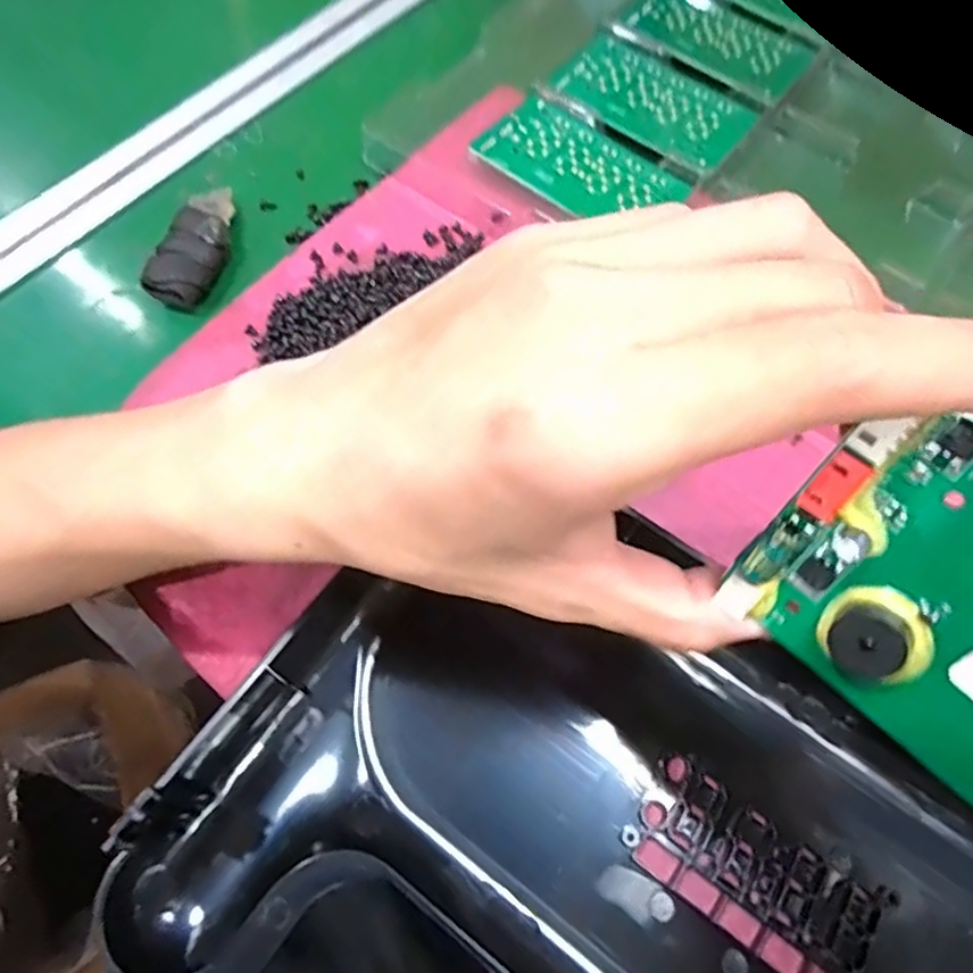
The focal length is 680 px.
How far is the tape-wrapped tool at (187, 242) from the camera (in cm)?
34.3
